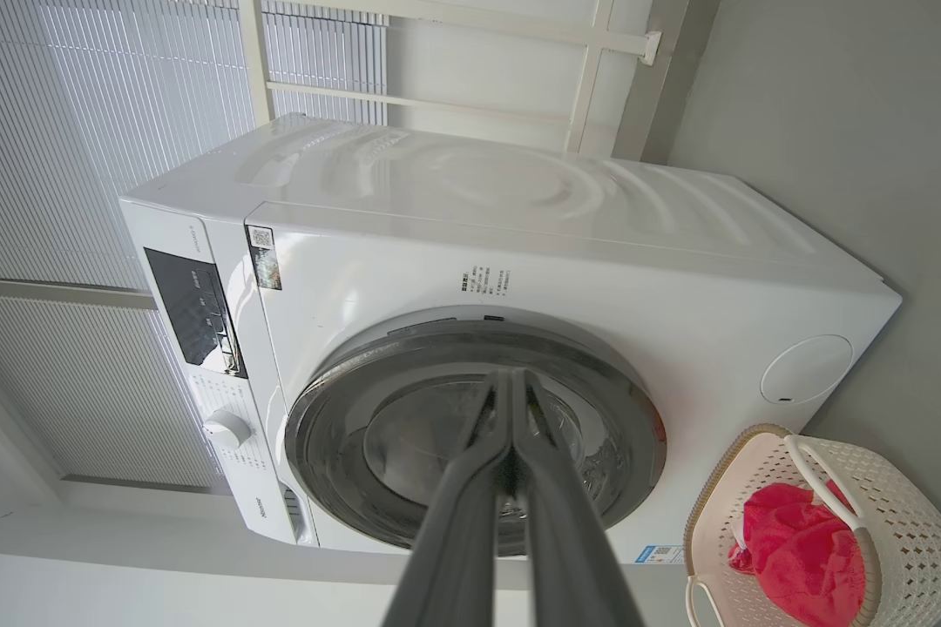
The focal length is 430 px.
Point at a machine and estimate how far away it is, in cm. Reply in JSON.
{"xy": [551, 262], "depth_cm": 40.3}
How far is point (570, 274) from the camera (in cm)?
41.0
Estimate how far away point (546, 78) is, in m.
1.062
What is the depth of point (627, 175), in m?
0.626
